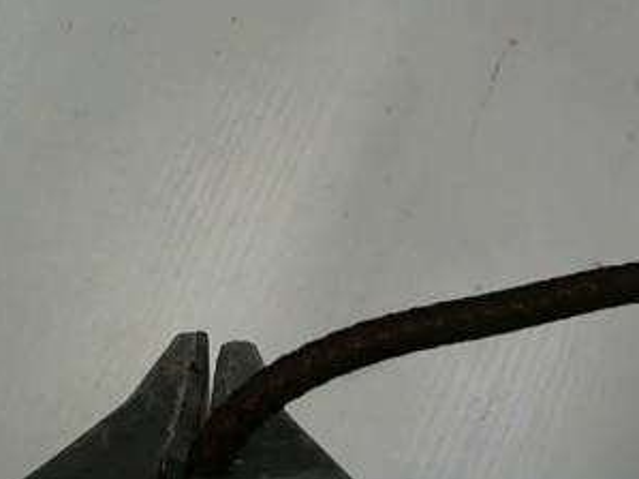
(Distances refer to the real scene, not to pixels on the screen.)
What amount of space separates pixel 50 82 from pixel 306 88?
8.8 cm

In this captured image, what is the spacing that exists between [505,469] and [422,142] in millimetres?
110

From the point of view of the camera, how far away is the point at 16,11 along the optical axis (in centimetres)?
28.6

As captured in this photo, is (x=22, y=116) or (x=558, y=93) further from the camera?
(x=558, y=93)

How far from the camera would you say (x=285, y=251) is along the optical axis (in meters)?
0.28

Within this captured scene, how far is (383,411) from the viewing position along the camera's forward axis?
0.869ft

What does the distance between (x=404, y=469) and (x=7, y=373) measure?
0.419ft

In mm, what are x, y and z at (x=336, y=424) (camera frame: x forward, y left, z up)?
(262, -5, -58)

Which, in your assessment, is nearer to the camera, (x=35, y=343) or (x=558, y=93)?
(x=35, y=343)

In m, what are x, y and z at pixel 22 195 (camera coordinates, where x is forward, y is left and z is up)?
(0.269, 0.098, 0.014)

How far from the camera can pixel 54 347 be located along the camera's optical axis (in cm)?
25.8

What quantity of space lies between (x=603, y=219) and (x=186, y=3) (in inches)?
6.32

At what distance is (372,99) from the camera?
0.957 ft

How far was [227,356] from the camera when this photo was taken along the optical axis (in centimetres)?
13.6

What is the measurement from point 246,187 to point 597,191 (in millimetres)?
118

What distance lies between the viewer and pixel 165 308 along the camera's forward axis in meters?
0.27

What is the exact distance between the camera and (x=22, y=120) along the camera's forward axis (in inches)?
10.87

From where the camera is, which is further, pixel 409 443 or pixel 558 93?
pixel 558 93

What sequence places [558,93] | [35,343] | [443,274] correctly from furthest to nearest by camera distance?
[558,93]
[443,274]
[35,343]

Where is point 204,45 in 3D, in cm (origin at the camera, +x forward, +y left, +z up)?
(29.0, 4.0, 6.7)

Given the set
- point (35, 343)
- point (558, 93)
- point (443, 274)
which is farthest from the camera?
point (558, 93)

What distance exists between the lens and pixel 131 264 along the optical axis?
26.8 cm

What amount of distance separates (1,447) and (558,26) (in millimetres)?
236
